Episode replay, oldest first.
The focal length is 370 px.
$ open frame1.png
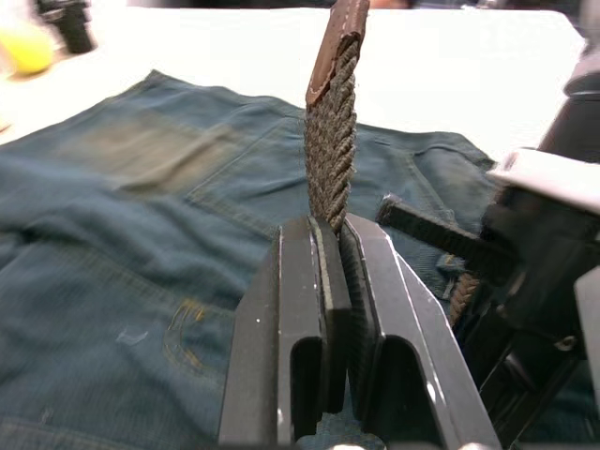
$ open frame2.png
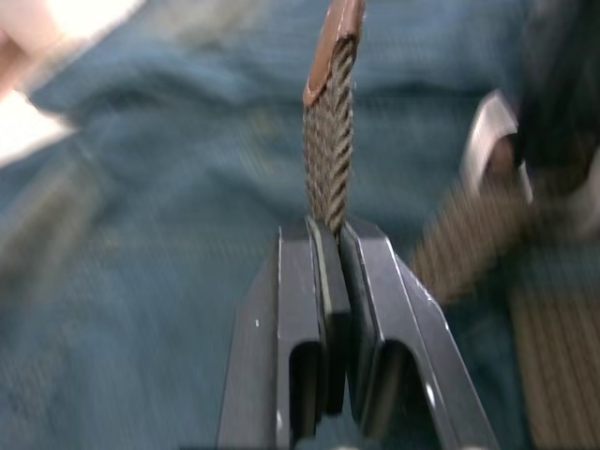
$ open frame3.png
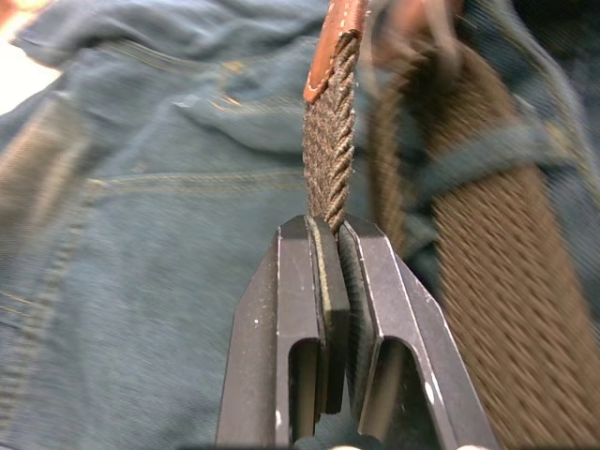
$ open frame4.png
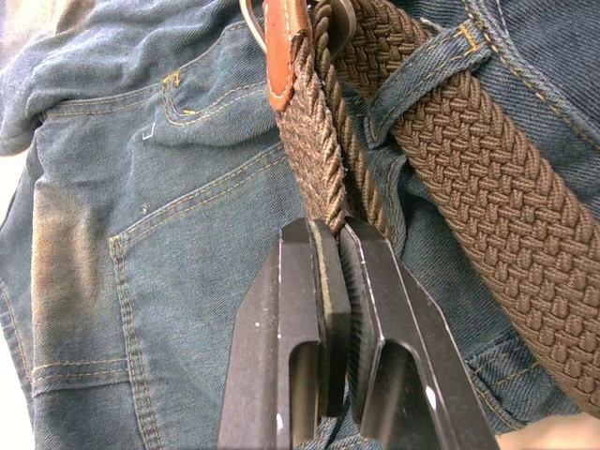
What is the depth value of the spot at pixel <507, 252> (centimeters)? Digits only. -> 10.6
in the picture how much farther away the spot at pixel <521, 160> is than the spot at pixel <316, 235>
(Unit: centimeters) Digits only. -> 2.9
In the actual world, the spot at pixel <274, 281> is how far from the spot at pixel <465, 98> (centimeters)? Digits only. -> 8.8
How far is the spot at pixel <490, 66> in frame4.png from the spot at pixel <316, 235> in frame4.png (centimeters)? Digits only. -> 9.0
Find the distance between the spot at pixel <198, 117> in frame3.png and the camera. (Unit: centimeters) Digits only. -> 21.7
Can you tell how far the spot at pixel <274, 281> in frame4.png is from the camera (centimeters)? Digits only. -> 6.7
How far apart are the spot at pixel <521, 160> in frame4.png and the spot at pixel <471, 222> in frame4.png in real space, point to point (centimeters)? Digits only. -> 2.3
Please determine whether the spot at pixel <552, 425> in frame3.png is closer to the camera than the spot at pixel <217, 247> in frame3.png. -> yes
